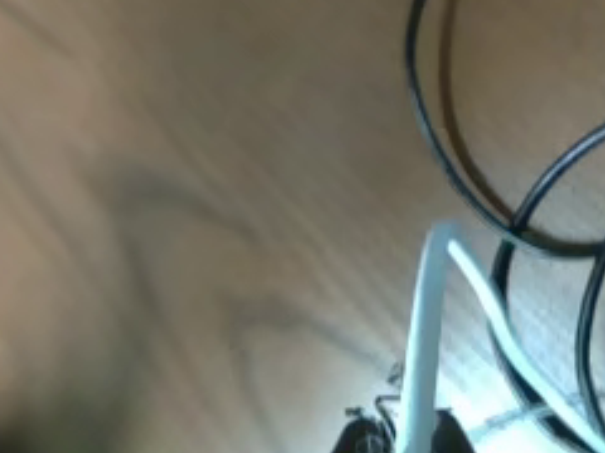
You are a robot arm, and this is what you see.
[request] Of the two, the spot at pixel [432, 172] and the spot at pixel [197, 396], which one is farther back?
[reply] The spot at pixel [197, 396]
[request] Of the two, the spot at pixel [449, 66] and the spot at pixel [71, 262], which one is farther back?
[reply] The spot at pixel [71, 262]
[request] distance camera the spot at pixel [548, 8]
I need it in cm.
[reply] 29.6 centimeters
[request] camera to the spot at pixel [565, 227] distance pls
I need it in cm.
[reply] 29.4 centimeters
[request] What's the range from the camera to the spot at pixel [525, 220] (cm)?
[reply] 30.1 centimeters
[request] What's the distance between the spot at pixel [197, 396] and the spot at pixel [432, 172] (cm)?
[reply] 15.4 centimeters
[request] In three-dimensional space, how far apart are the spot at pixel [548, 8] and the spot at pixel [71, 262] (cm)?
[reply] 26.4 centimeters
